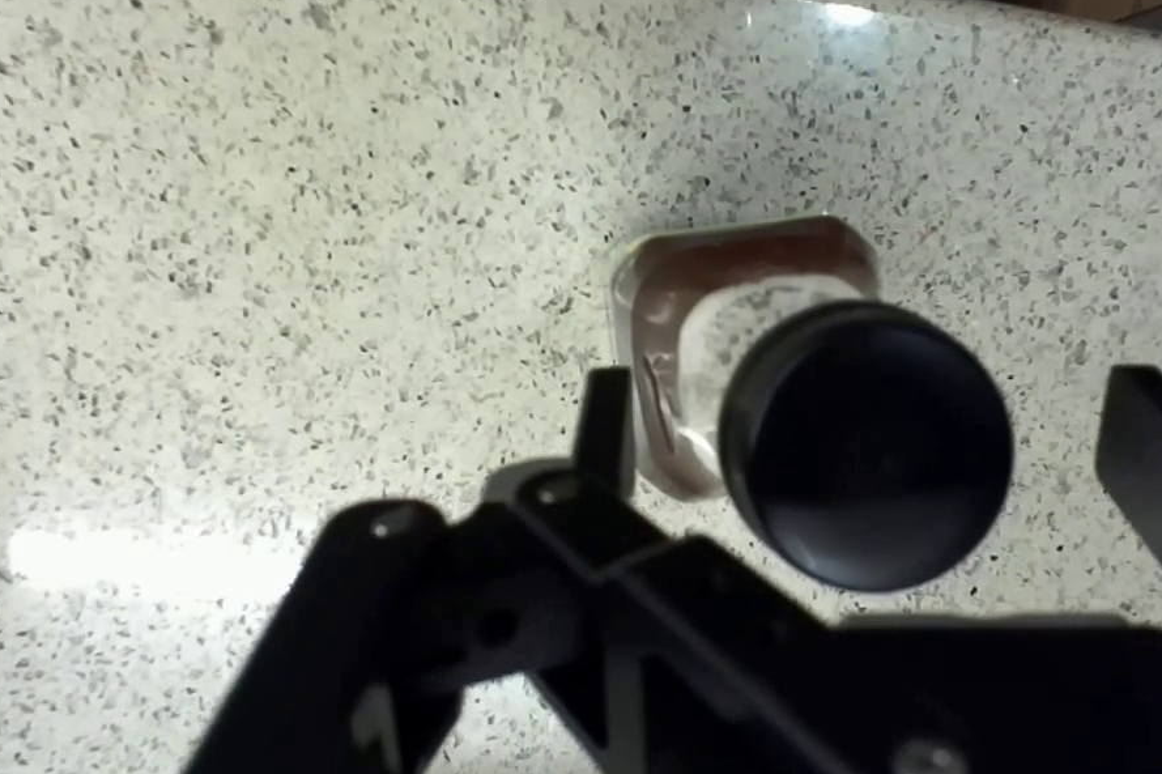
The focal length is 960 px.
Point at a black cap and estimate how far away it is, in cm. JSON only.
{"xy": [864, 432], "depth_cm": 14.9}
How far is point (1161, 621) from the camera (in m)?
0.377
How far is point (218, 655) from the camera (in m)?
0.341
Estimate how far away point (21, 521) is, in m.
0.331
